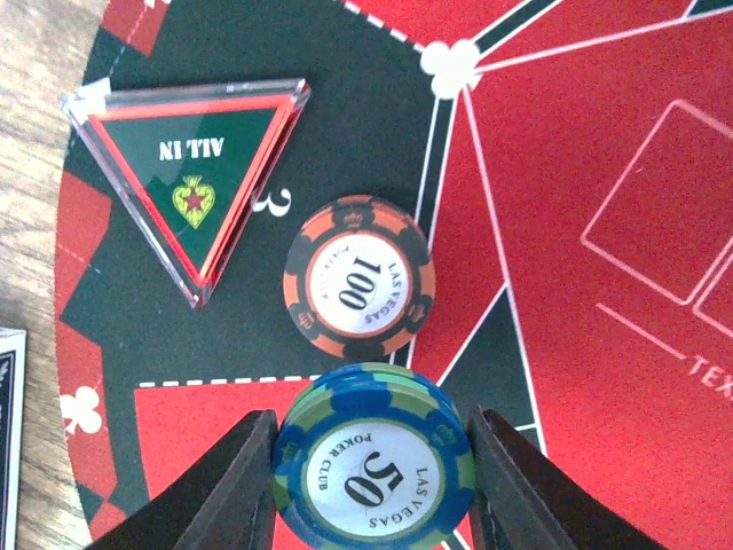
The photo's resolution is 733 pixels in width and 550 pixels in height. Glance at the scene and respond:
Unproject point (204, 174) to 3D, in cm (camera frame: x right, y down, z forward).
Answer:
(-4.6, -2.9, 12.7)

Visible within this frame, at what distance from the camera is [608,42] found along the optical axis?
12.1cm

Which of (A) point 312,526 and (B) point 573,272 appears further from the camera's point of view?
(B) point 573,272

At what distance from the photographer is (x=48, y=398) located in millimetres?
142

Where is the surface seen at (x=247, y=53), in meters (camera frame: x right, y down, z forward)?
(-0.034, -0.064, 0.128)

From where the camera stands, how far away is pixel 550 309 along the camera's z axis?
0.418 ft

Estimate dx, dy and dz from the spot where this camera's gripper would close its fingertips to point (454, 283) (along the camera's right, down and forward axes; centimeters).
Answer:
(2.4, -3.2, 3.4)

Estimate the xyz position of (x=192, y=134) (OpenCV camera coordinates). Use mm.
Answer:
(-49, -40, 126)

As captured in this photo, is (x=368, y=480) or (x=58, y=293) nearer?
(x=368, y=480)

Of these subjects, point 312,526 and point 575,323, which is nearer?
point 312,526

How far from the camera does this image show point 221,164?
0.416ft

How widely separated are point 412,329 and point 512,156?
2.21 inches

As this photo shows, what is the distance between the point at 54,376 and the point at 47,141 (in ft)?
0.242

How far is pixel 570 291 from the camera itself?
0.415ft

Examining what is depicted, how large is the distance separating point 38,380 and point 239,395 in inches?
2.64

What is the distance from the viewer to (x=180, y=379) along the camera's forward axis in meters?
0.137

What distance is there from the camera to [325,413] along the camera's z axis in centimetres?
8.0

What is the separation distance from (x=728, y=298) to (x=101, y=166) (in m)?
0.183

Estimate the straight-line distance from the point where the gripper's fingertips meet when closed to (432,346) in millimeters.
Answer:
42

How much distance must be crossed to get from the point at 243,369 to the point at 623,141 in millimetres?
127

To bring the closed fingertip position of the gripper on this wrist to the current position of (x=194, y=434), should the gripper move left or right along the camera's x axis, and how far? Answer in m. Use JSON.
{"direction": "left", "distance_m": 0.054}

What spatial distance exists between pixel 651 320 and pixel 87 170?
0.562 ft

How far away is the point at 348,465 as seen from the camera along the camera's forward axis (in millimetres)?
82

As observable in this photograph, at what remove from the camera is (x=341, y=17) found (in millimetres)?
126

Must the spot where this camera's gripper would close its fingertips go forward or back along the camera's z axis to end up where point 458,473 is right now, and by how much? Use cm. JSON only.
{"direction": "back", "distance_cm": 3.1}
